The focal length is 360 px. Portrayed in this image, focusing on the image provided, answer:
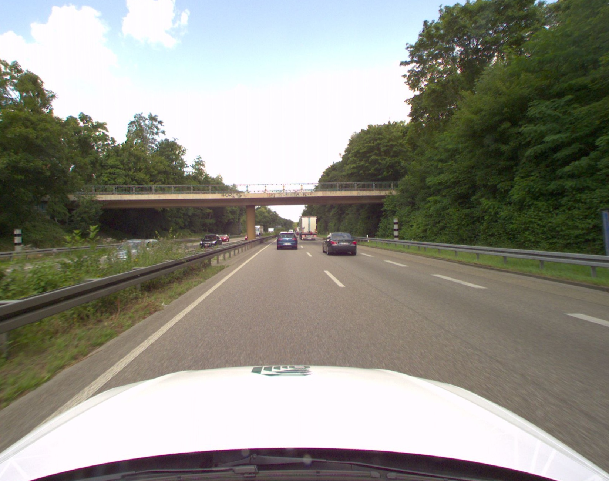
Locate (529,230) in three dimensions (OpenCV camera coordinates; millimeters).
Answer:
(9960, -459, 16931)

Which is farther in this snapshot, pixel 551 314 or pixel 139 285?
pixel 139 285

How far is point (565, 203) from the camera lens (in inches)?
589

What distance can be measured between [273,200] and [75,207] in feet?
73.6

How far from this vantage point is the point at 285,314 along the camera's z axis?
670cm

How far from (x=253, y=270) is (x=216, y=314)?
7.34m

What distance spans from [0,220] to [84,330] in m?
28.0

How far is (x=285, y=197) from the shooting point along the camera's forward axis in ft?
135

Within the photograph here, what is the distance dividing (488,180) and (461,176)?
2.85m

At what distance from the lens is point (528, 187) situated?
1695 centimetres

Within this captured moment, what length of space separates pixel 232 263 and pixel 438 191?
871 inches

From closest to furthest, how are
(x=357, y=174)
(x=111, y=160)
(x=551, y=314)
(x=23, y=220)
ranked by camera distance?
(x=551, y=314) < (x=23, y=220) < (x=111, y=160) < (x=357, y=174)

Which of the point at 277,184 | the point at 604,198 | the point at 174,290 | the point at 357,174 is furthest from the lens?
the point at 357,174

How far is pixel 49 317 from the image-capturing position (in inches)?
201

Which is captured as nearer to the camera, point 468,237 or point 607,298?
point 607,298

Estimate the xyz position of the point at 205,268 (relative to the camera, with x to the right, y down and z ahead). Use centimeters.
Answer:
(-413, 112, 1450)

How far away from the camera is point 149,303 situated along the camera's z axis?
721cm

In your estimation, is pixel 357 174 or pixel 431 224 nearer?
pixel 431 224

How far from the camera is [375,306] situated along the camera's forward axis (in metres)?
7.34

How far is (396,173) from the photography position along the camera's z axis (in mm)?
49896

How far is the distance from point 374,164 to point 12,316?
5092 centimetres

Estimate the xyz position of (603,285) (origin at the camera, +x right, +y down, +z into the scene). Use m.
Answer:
(7.71, 1.14, 10.05)

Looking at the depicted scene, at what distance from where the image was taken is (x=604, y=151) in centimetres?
1540
